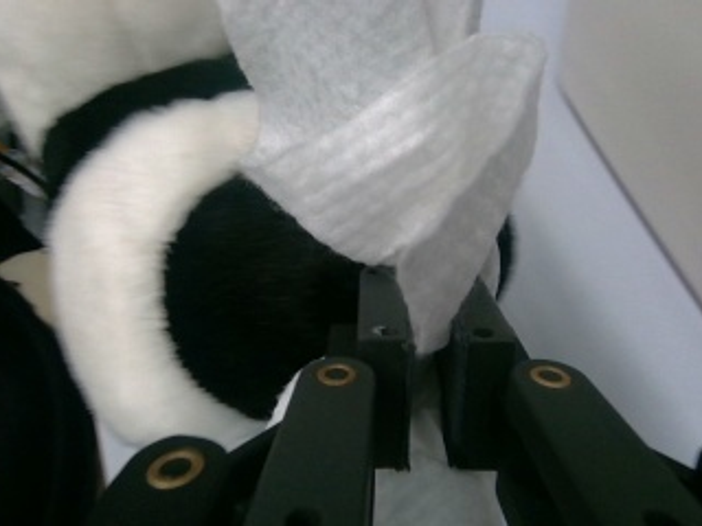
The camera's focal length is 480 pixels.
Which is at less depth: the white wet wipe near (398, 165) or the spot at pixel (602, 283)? The white wet wipe near (398, 165)
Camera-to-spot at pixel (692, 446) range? 19.2 cm
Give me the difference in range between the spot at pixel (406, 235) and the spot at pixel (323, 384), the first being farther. 2.1 cm
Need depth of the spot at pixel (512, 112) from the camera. 8.0 cm
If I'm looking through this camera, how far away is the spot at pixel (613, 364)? 21.0 cm
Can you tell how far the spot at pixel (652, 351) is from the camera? 20.9 cm
